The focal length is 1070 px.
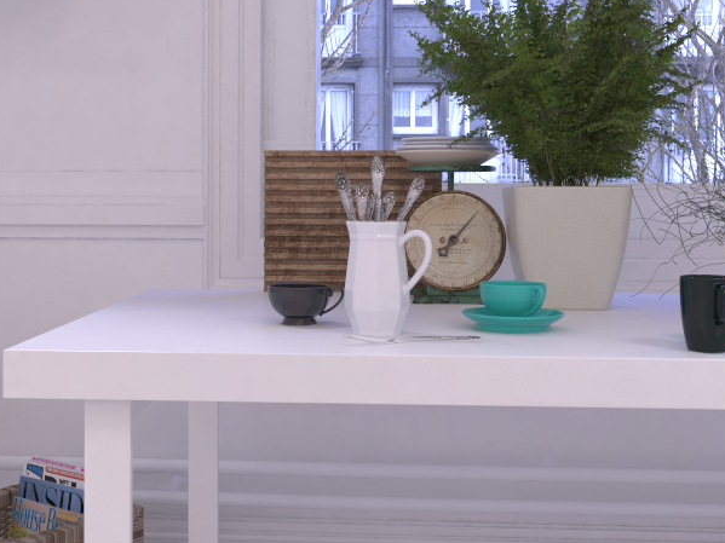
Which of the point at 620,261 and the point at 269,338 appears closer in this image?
the point at 269,338

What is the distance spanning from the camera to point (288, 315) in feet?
4.33

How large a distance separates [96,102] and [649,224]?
43.7 inches

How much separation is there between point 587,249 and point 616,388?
45 cm

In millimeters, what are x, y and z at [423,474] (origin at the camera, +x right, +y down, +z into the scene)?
(112, 380, 2058)

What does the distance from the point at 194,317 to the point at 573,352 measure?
1.70 feet

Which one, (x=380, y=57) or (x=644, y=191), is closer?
(x=644, y=191)

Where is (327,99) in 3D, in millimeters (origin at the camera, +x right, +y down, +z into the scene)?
(-178, -871, 5392)

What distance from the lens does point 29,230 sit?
2.09 metres

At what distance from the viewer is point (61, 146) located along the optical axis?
209 centimetres

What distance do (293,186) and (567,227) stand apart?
1.60 ft

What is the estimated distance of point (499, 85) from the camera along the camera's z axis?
148cm

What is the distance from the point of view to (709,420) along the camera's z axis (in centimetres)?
211

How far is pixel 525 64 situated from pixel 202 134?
0.83 metres

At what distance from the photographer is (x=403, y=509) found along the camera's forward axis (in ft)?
6.78

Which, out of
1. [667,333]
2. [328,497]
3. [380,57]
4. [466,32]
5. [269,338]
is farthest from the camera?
[380,57]

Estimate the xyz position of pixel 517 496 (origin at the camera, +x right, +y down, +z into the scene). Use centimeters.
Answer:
(30, 43, 213)

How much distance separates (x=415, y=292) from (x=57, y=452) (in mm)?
858

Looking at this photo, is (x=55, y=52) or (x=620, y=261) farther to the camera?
(x=55, y=52)

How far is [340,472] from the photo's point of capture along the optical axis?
206 cm

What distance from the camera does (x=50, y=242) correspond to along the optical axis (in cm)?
210

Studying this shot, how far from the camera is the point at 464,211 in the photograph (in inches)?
64.7

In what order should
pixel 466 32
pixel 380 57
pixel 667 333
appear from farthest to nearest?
pixel 380 57 > pixel 466 32 > pixel 667 333
